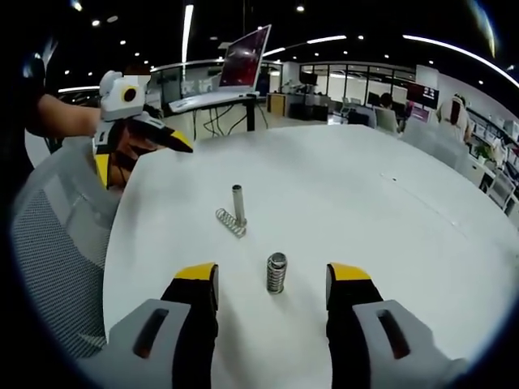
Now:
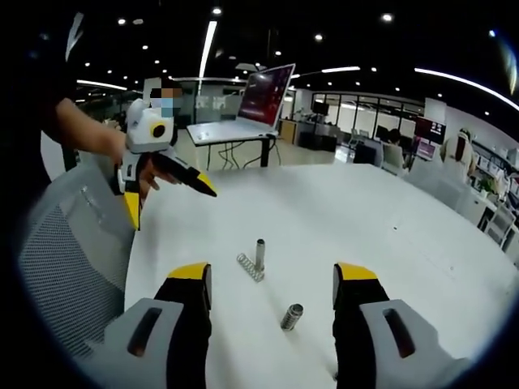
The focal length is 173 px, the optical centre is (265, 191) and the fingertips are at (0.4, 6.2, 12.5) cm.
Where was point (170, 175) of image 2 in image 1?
[147, 140]
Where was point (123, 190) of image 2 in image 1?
[95, 154]
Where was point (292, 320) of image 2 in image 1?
[276, 277]
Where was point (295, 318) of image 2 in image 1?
[279, 274]
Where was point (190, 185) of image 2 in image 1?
[166, 145]
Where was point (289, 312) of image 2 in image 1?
[269, 265]
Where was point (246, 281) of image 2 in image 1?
[227, 238]
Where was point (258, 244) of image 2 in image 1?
[234, 190]
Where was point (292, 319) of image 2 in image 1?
[276, 276]
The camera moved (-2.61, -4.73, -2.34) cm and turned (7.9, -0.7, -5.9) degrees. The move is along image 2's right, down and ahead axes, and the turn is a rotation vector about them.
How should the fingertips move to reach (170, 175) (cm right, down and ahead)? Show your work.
Same point in image 1: (147, 140)
Lens distortion: too large to triangulate
Depth: about 27.7 cm
Right of the camera: about -17.2 cm
Down from the camera: about -2.9 cm
Offset = (right, down, depth) - fingertips = (-17.2, -2.9, 27.7) - (0.4, 6.2, 12.5) = (-17.6, -9.1, 15.2) cm
Is that point where the fingertips would close? no
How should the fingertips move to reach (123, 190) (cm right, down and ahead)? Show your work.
Same point in image 1: (95, 154)
Lens distortion: too large to triangulate
Depth: about 17.8 cm
Right of the camera: about -19.6 cm
Down from the camera: about -0.1 cm
Offset = (right, down, depth) - fingertips = (-19.6, -0.1, 17.8) - (0.4, 6.2, 12.5) = (-20.0, -6.3, 5.3) cm
Is that point where the fingertips would close? no
